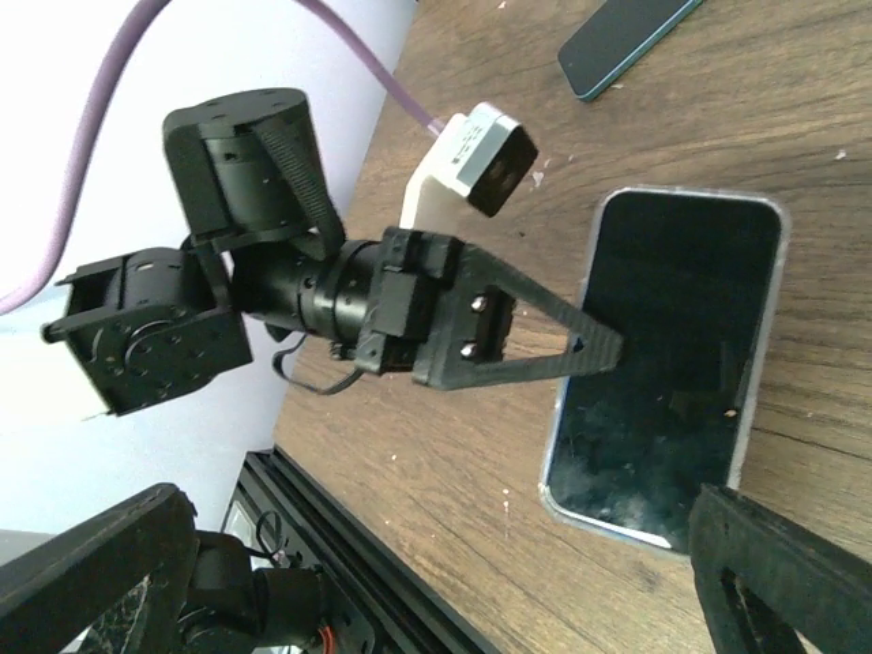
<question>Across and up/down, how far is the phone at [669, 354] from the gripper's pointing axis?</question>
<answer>0.095 m right, then 0.032 m down</answer>
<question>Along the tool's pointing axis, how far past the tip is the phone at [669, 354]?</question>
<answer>~0.124 m</answer>
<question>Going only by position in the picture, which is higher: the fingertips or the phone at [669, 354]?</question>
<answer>the phone at [669, 354]</answer>
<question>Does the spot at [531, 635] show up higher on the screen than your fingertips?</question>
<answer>no</answer>
